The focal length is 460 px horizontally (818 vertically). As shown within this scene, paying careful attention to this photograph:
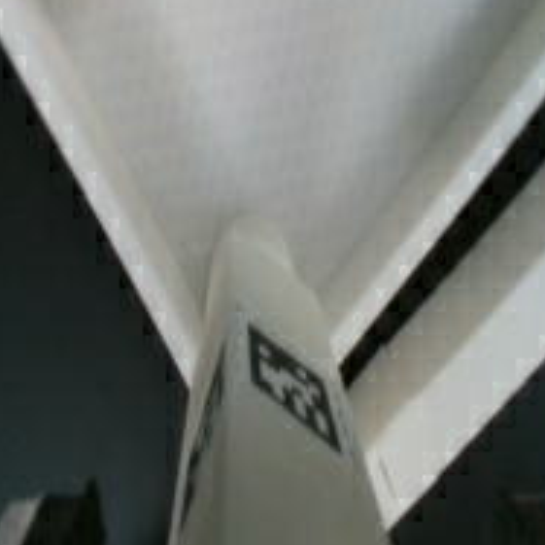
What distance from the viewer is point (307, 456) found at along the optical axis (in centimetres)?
8.2

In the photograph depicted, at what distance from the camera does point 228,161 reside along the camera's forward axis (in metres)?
0.174

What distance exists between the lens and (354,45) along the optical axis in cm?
17.1

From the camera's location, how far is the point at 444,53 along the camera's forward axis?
0.174 m

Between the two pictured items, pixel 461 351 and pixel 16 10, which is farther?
pixel 461 351

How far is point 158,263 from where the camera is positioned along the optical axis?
15.9cm

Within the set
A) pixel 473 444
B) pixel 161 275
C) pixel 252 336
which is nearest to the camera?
pixel 252 336

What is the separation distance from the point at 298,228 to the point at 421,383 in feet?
0.184

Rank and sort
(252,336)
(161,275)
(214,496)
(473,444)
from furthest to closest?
(473,444) → (161,275) → (252,336) → (214,496)

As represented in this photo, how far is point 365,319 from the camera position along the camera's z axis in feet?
0.517

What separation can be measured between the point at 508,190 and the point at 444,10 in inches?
1.94

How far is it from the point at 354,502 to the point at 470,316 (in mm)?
108

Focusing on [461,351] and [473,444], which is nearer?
[461,351]

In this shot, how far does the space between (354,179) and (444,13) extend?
0.046 m

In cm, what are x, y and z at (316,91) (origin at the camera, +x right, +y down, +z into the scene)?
(1.6, -3.8, 17.3)

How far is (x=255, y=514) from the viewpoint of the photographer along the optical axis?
65 mm

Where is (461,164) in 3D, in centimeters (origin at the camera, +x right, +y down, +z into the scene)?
(6.2, -2.0, 15.3)

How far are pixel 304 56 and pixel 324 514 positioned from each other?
4.62 inches

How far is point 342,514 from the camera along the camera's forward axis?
76mm

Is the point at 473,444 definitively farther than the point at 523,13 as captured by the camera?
Yes

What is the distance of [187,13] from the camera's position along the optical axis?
0.538 feet

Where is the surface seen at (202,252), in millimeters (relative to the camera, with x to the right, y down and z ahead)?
(-27, -4, 179)

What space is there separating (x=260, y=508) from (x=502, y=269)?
0.450 feet
